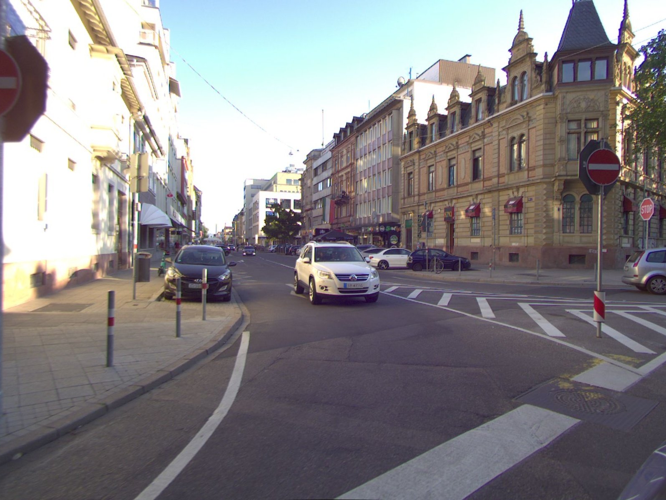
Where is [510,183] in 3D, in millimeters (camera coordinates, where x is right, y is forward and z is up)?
(11612, 26869, 4137)

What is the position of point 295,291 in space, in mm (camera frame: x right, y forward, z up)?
(-1206, 13440, -1300)

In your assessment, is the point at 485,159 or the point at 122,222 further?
the point at 485,159

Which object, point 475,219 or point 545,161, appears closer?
point 545,161

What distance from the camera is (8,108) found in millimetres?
3408

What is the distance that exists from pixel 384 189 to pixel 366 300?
3485 centimetres

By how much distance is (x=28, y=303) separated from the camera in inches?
346

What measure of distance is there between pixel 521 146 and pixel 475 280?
12.4 metres

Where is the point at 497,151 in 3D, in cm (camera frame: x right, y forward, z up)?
(1187, 2966, 684)

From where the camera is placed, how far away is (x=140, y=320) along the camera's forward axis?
746 cm

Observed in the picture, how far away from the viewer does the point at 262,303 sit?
10694 mm

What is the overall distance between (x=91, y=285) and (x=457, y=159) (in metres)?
28.0

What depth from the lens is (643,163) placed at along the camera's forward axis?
87.1 feet

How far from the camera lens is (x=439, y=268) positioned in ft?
86.8

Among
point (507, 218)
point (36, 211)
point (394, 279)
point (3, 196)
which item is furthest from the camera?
point (507, 218)

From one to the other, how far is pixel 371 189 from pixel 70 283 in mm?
38712

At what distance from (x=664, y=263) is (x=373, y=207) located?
116ft

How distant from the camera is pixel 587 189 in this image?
23740 mm

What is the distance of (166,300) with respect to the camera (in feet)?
35.4

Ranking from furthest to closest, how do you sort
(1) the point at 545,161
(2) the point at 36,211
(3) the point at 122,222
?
1. (1) the point at 545,161
2. (3) the point at 122,222
3. (2) the point at 36,211

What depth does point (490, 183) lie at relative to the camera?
29.2 m

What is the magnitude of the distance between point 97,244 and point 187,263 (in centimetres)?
632

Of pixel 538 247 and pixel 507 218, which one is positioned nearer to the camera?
pixel 538 247
